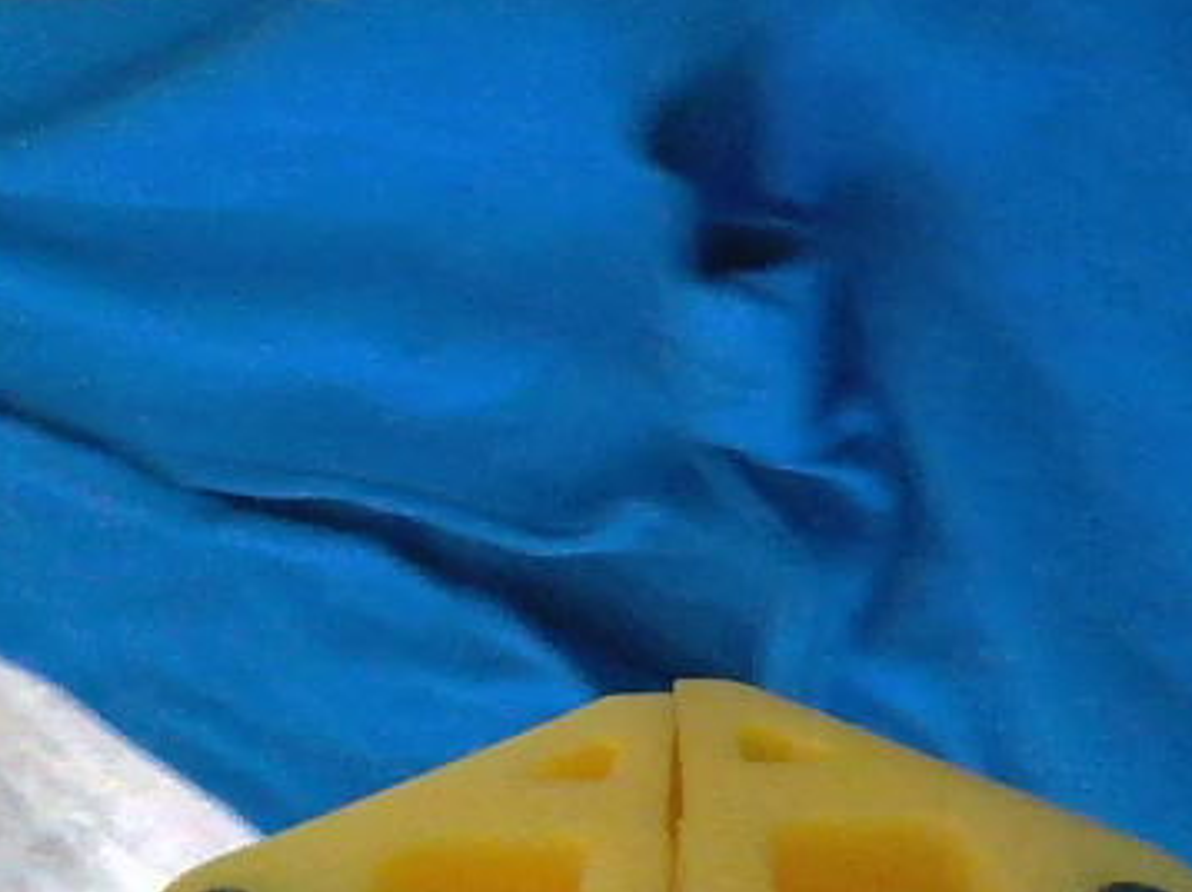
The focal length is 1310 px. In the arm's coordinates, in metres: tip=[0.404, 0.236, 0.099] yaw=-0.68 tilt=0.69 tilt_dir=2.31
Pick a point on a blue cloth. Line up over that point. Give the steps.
Blue cloth: at (1070, 291)
Where the gripper would land: (1101, 376)
Offset right in the image ~ -0.004 m
Offset up in the image ~ 0.010 m
Image right, in the arm's axes = (cos(yaw), sin(yaw)) = (cos(-0.68), sin(-0.68)) = (0.778, -0.629)
Image up, in the arm's axes = (-sin(yaw), cos(yaw)) = (0.629, 0.778)
Move = offset right * image right + offset up * image up = -0.004 * (0.778, -0.629) + 0.010 * (0.629, 0.778) = (0.003, 0.010) m
New position = tip + move = (0.404, 0.236) + (0.003, 0.010) = (0.407, 0.246) m
Distance to move = sqrt(0.003**2 + 0.010**2) = 0.010 m
Lined up already (within 0.02 m)? 0.010 < 0.02, so yes
